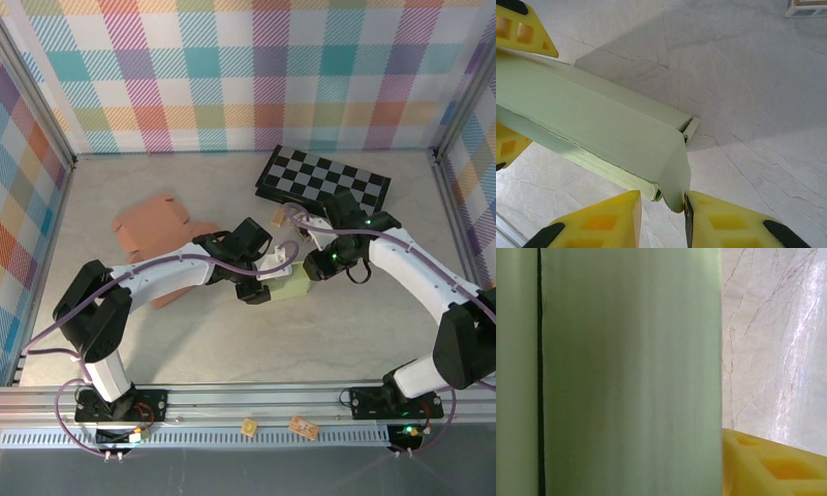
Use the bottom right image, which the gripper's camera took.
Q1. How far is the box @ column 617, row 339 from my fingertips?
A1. around 4.8 centimeters

